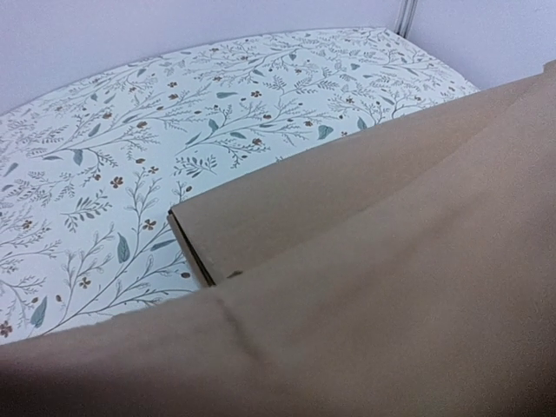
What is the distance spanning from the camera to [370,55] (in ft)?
1.80

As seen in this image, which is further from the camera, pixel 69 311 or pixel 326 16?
pixel 326 16

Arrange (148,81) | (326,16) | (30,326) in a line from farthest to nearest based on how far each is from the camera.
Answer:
1. (326,16)
2. (148,81)
3. (30,326)

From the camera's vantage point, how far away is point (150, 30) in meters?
0.47

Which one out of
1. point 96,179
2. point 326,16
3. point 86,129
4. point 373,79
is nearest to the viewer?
point 96,179

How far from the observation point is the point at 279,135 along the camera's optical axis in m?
0.36

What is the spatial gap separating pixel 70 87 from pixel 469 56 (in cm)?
88.9

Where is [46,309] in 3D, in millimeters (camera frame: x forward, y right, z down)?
(211, -217, 100)

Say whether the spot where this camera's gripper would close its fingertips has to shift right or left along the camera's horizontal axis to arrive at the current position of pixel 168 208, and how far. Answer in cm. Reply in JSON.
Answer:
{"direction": "left", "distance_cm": 10.9}

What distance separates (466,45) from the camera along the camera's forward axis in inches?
21.70

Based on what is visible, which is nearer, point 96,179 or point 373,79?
point 96,179

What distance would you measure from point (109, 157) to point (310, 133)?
25.9cm

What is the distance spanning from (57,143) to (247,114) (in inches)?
11.23

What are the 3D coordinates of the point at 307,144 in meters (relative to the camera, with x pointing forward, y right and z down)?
(0.356, 0.040, -0.073)

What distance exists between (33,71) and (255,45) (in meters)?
0.45

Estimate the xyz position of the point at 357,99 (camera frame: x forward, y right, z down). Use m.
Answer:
(0.429, 0.128, -0.163)

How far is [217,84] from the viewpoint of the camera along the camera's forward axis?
43.7cm

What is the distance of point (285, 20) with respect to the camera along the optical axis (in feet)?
1.89

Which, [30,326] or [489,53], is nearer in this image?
[30,326]

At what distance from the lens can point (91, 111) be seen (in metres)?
0.39

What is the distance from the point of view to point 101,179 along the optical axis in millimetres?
310

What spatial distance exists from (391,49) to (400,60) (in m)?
0.05

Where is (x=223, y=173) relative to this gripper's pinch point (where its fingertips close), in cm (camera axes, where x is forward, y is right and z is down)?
(23.0, -5.7, -8.7)

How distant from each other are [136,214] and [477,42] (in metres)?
0.78

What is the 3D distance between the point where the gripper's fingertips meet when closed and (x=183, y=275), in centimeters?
17.5

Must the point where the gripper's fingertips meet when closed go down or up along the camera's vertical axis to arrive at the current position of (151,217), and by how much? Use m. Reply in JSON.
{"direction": "up", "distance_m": 0.039}

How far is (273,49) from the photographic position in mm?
527
